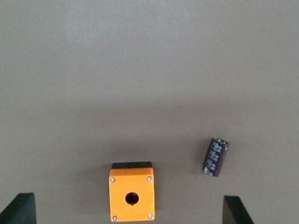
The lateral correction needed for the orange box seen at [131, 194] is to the left.
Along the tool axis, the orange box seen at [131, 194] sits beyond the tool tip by 35.3 cm.
